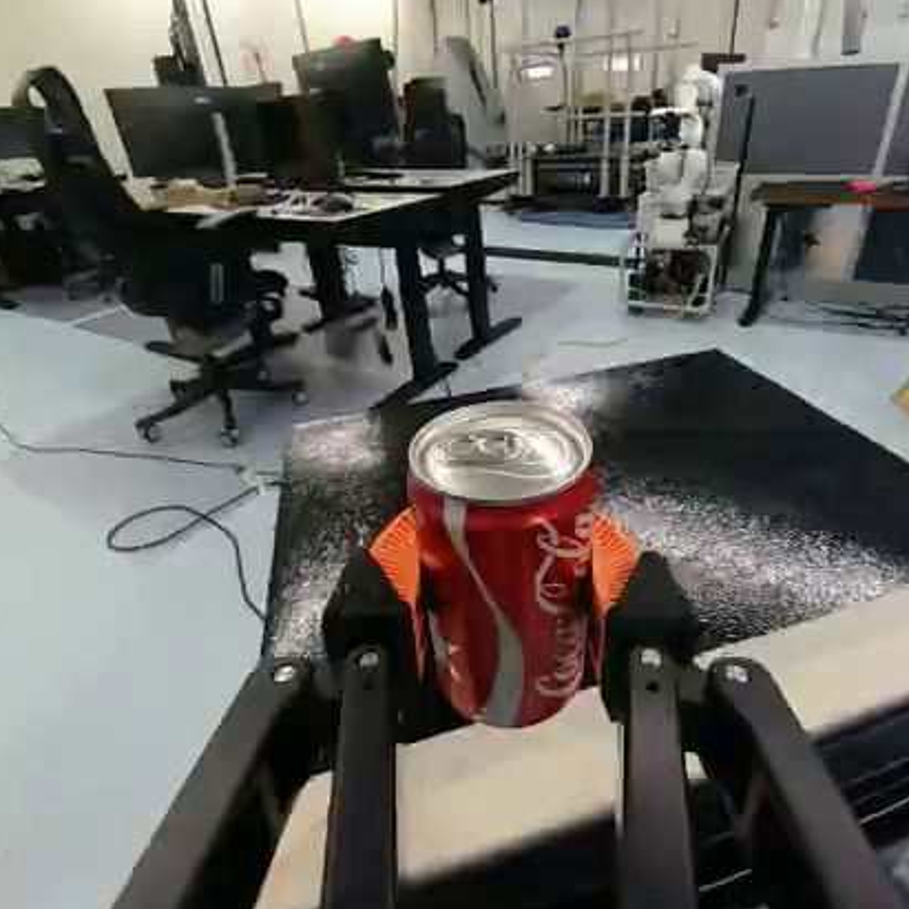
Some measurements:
Operator: How much length does the red can have?
Robot: 118 millimeters.
Operator: Estimate the red can's real width, not how big it looks in the image.
Robot: 51 millimeters.
Operator: Estimate how far from the lens the red can is.
Robot: 162 millimeters.
